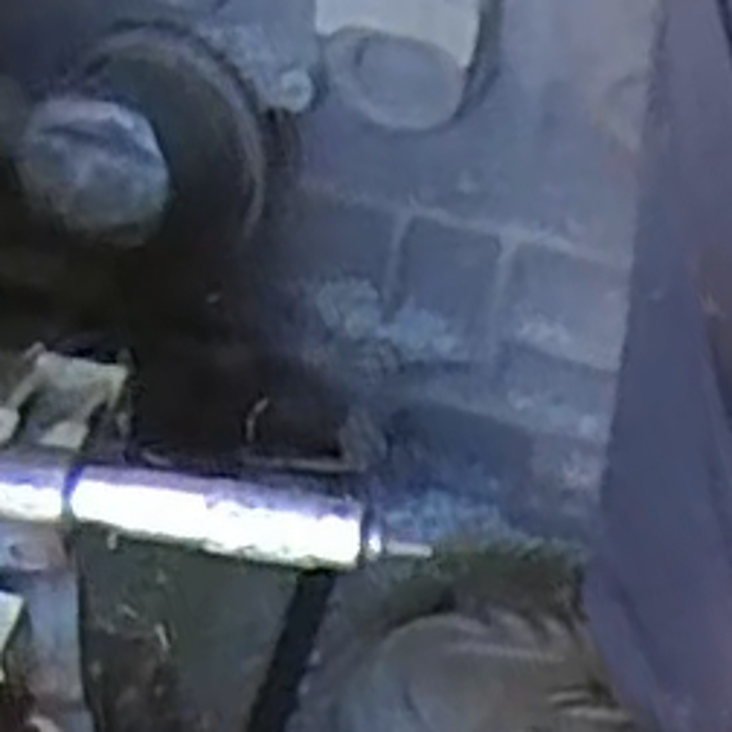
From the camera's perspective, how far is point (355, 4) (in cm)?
65.6

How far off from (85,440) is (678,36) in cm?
19.4

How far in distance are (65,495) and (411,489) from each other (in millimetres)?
367

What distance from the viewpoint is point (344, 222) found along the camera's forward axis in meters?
0.748

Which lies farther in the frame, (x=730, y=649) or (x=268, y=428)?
(x=268, y=428)

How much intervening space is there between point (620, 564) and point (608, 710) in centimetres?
8.1

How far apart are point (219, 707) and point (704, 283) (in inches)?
10.94

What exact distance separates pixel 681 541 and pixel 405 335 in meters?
0.213

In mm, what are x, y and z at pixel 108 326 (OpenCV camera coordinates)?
(-115, -18, 812)

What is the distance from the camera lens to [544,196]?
70.9cm

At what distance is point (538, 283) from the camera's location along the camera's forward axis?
73.1 centimetres

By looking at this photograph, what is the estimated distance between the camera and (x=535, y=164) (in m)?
0.699

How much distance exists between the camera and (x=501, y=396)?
2.491ft

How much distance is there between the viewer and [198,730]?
0.665 meters

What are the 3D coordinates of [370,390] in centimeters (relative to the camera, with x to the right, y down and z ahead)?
(0.2, 1.0, 75.9)

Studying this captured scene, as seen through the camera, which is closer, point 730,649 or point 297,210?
point 730,649

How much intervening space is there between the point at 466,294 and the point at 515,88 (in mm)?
100

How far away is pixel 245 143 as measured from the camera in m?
0.728

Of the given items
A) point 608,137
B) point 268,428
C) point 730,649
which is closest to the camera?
point 730,649

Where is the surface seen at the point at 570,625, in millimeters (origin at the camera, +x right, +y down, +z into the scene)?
(79, 100, 703)

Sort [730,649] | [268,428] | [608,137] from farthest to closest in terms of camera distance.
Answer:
[268,428] > [608,137] > [730,649]

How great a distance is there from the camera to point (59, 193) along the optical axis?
68.2 centimetres
